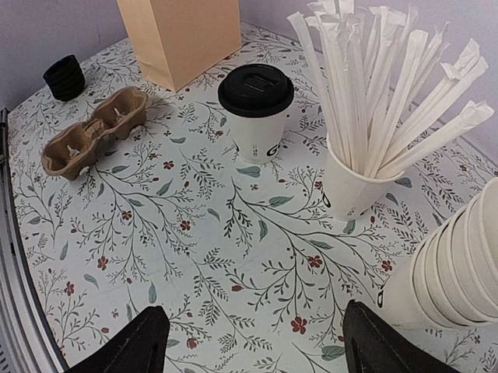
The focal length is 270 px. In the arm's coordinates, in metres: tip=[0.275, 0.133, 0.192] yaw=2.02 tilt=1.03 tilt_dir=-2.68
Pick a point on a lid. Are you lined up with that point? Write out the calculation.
Lid: pixel (257, 89)
Going straight down, the gripper lands at: (258, 334)
Gap right in the image ~ 0.007 m
Gap up in the image ~ 0.232 m
Image right, in the arm's axes = (cos(yaw), sin(yaw)) = (cos(2.02), sin(2.02)) = (-0.434, 0.901)
Image up, in the arm's axes = (-sin(yaw), cos(yaw)) = (-0.901, -0.434)
Move = gap right * image right + gap up * image up = 0.007 * (-0.434, 0.901) + 0.232 * (-0.901, -0.434) = (-0.212, -0.094) m
Goal = tip + move = (0.275, 0.133) + (-0.212, -0.094) = (0.063, 0.039) m
Distance to move = sqrt((-0.212)**2 + (-0.094)**2) = 0.232 m
Lined up (within 0.02 m)? 0.232 >= 0.02, so no
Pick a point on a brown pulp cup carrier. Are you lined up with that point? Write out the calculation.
Brown pulp cup carrier: pixel (130, 99)
Going straight down, the gripper lands at: (258, 334)
Gap right in the image ~ -0.218 m
Gap up in the image ~ 0.363 m
Image right, in the arm's axes = (cos(yaw), sin(yaw)) = (cos(2.02), sin(2.02)) = (-0.434, 0.901)
Image up, in the arm's axes = (-sin(yaw), cos(yaw)) = (-0.901, -0.434)
Move = gap right * image right + gap up * image up = -0.218 * (-0.434, 0.901) + 0.363 * (-0.901, -0.434) = (-0.232, -0.354) m
Goal = tip + move = (0.275, 0.133) + (-0.232, -0.354) = (0.043, -0.221) m
Distance to move = sqrt((-0.232)**2 + (-0.354)**2) = 0.423 m
Lined up (within 0.02 m)? 0.423 >= 0.02, so no
